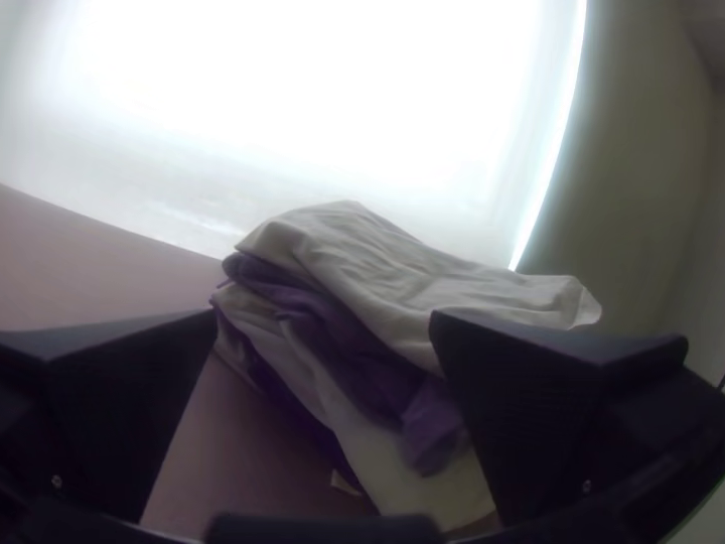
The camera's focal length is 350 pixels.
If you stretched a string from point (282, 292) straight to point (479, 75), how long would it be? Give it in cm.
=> 66.4 cm.
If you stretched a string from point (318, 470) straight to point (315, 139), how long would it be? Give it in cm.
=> 57.3 cm.
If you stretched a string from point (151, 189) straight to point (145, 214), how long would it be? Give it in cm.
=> 5.3 cm.
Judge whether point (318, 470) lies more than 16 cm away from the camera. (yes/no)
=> Yes.
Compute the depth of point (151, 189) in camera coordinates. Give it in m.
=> 0.591 m.
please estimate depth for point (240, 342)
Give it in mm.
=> 320 mm.
